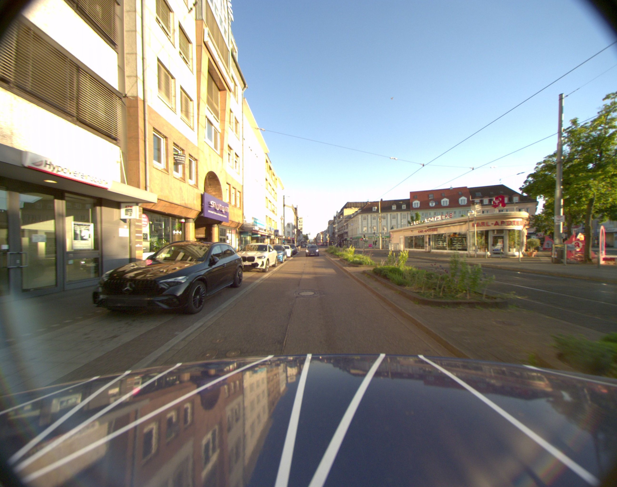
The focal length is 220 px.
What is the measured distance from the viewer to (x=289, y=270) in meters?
13.7

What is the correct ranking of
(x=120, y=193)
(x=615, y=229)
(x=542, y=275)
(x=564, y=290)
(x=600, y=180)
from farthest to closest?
(x=615, y=229)
(x=600, y=180)
(x=542, y=275)
(x=564, y=290)
(x=120, y=193)

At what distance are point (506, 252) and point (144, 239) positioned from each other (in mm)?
27815

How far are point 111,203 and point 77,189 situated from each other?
2.35 m

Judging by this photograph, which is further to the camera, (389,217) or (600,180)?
(389,217)

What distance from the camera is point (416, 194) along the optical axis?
67.4 m

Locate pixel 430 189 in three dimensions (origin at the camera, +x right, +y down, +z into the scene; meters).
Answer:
(37.60, -17.60, 67.13)

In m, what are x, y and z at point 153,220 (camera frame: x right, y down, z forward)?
(-9.64, -1.55, 13.42)

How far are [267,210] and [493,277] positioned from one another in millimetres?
31636

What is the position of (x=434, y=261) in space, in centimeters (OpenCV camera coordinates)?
(1042, 131, 1815)

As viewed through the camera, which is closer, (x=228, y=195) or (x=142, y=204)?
(x=142, y=204)

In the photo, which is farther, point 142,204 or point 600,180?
point 600,180

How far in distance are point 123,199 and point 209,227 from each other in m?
10.3

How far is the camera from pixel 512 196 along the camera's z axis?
55.3m

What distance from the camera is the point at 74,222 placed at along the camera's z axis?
25.7ft

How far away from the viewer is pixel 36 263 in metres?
6.98

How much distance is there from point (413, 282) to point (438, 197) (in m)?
68.1

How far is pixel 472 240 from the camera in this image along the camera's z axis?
2175 cm

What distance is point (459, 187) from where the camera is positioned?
2510 inches

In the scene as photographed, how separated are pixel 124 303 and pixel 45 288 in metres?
6.21

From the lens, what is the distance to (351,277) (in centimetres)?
985

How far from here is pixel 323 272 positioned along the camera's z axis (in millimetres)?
12612

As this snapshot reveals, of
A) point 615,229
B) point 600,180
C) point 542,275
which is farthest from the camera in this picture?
point 615,229
